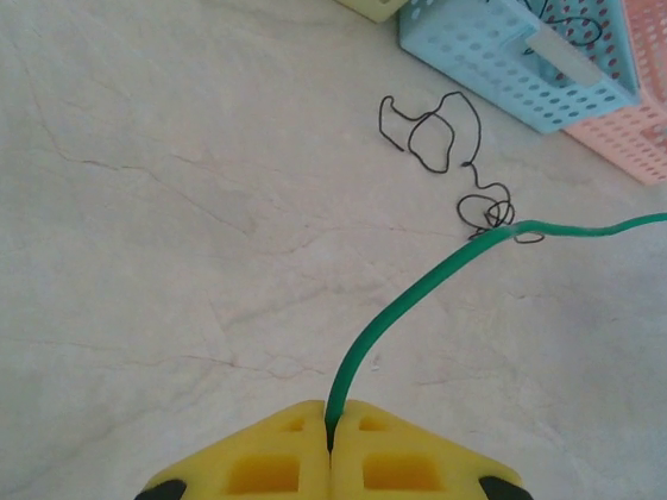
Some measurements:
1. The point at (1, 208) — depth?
around 7.2 in
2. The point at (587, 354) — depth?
around 15.6 in
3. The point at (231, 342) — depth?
around 8.8 in
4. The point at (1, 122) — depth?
around 7.6 in
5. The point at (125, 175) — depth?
around 8.5 in
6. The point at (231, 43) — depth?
around 10.7 in
